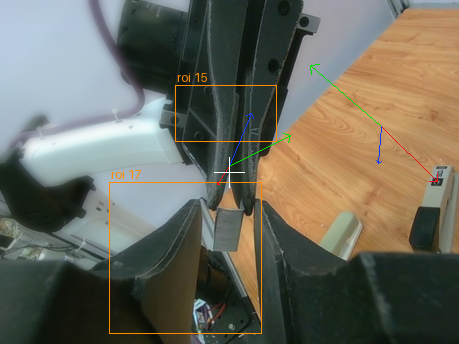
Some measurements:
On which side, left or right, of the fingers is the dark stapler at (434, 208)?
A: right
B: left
A
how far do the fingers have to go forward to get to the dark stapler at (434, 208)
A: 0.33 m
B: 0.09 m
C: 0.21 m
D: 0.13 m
D
